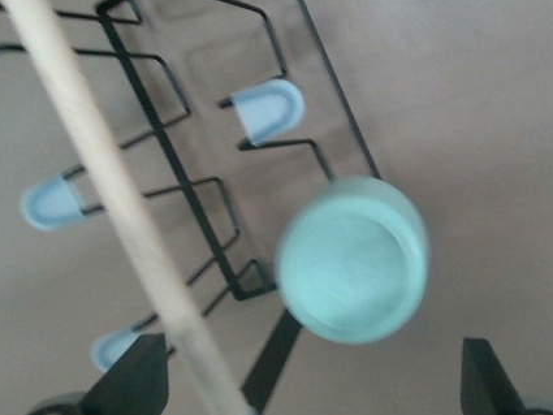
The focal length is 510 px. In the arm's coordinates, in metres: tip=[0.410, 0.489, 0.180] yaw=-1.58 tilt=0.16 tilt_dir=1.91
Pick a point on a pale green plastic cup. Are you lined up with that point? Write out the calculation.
Pale green plastic cup: pixel (351, 260)
Where the gripper would land: (339, 295)
Error right in the image ≈ 0.005 m
Error up in the image ≈ 0.014 m
Image right, in the arm's axes = (cos(yaw), sin(yaw)) = (cos(-1.58), sin(-1.58)) = (-0.009, -1.000)
Image up, in the arm's axes = (-sin(yaw), cos(yaw)) = (1.000, -0.009)
Move = error right × image right + error up × image up = 0.005 × (-0.009, -1.000) + 0.014 × (1.000, -0.009) = (0.014, -0.005) m
Target = tip + move = (0.410, 0.489) + (0.014, -0.005) = (0.424, 0.484) m
Length of the move = √(0.014² + (-0.005)²) = 0.015 m
Lined up (within 0.02 m)? 0.015 < 0.02, so yes
